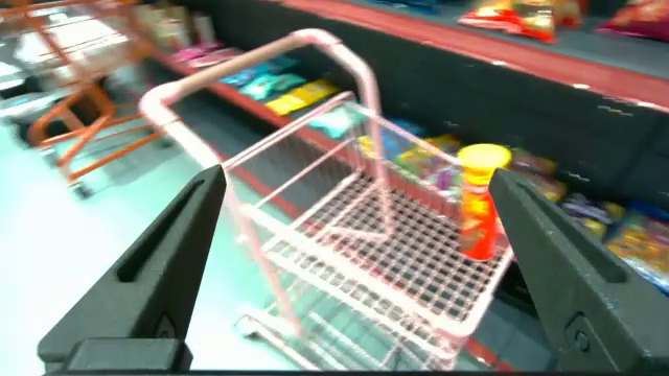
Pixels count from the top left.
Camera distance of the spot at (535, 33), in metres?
0.570 m
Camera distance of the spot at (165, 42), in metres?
1.542 m
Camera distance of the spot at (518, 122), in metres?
0.920 m
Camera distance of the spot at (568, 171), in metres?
0.903 m
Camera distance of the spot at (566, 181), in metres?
0.918 m
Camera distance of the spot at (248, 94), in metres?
1.205 m
